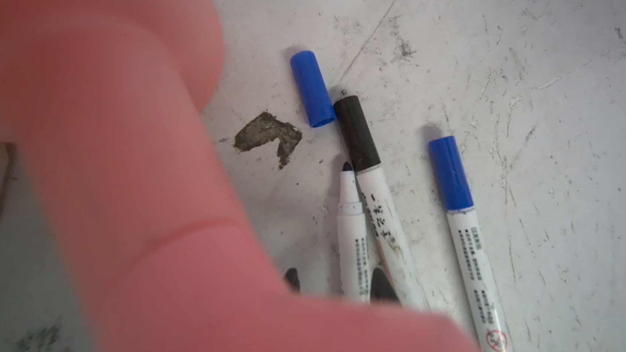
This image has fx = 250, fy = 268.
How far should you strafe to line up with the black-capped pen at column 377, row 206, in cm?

1.9 cm to the right

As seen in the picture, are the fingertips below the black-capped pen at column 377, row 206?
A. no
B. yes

B

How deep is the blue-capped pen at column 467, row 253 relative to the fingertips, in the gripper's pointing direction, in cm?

2.3 cm

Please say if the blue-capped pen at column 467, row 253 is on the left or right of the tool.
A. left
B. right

B

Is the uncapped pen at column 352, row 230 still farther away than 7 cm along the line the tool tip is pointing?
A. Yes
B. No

B

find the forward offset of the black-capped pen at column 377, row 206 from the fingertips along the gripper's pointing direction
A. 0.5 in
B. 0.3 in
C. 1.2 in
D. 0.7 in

C

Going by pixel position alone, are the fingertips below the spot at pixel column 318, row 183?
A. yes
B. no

A

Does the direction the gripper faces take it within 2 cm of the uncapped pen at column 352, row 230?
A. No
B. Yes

B

